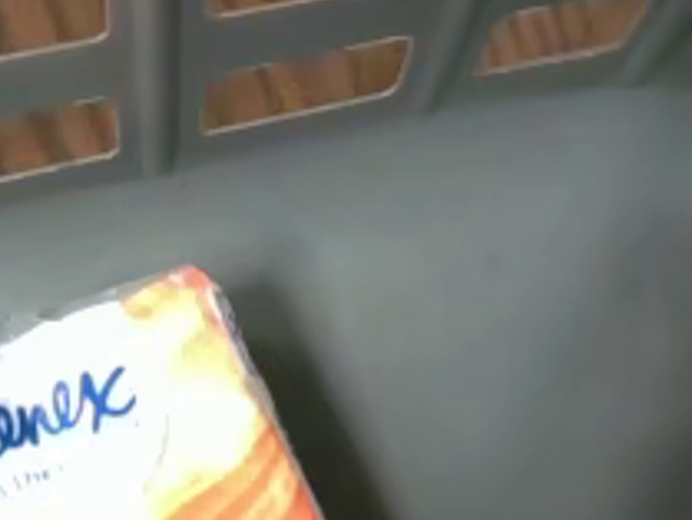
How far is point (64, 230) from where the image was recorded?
0.137 metres

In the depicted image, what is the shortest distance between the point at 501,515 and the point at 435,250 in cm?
3.8

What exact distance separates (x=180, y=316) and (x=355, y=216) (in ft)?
0.158

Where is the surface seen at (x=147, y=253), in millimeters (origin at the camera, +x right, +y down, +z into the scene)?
(-27, -1, 144)

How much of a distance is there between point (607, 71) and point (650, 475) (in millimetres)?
55

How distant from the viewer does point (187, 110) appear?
12.8cm

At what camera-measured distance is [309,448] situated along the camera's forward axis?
0.144 meters

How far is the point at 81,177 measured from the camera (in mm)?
132

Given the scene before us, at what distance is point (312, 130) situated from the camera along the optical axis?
0.465 feet

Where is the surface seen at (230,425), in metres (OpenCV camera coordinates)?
(-0.012, 0.017, 0.108)

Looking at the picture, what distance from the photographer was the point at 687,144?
16.4 cm

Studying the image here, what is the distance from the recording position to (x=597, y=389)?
15.6 centimetres

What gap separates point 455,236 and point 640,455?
4.0cm

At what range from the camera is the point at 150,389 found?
107 millimetres

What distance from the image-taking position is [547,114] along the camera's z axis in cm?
15.7

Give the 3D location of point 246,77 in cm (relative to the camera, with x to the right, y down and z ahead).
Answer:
(-1.3, -2.2, 13.2)

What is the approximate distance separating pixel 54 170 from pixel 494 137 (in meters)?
0.062
